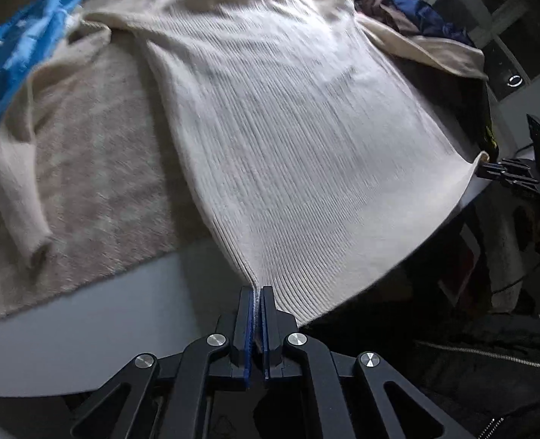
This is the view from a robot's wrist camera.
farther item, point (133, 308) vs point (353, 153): point (353, 153)
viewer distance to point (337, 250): 7 inches
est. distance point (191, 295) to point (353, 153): 8 inches
